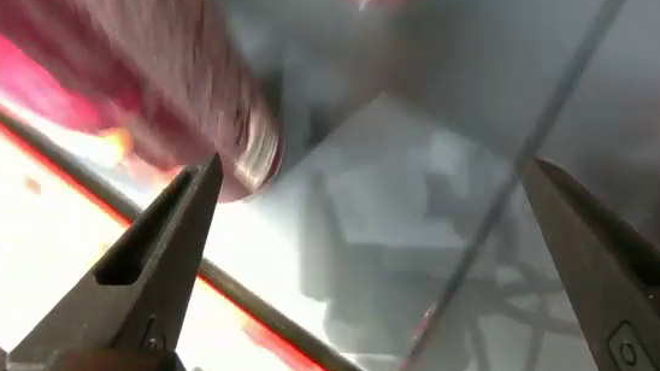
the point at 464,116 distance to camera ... 20.3 cm
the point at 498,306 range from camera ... 17.6 cm
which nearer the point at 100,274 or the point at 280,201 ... the point at 100,274
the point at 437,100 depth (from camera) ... 20.8 cm
